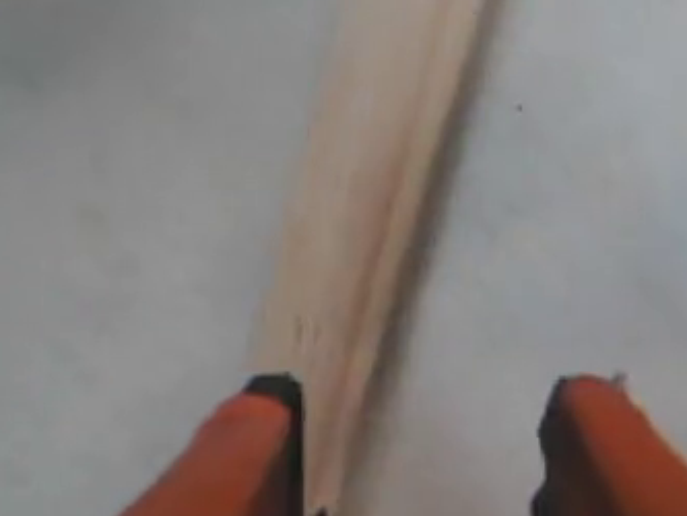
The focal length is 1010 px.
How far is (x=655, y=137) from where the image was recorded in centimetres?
14.0

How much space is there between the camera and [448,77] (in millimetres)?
140

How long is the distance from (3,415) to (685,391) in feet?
0.34

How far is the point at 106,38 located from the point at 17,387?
55mm

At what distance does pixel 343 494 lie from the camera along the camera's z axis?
0.536 ft

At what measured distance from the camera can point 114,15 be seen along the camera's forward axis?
5.58 inches

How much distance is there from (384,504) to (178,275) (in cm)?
4.8

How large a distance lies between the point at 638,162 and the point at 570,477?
54 millimetres

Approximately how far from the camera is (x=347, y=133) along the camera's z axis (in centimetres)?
14.4

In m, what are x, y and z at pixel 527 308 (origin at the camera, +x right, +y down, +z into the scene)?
(0.027, 0.008, 0.150)

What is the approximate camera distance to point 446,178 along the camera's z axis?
145 mm

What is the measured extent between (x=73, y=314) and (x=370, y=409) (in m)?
0.05

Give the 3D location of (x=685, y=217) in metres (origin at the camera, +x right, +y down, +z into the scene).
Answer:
(0.050, -0.006, 0.144)

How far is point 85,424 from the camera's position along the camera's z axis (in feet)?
0.53

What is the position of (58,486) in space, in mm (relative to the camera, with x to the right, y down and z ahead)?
(-44, 35, 166)

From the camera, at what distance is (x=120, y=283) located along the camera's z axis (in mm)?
155

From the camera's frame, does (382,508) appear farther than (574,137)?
Yes

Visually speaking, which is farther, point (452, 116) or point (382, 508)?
point (382, 508)

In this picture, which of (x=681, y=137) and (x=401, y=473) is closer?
(x=681, y=137)

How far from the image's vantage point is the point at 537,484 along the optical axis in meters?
0.16
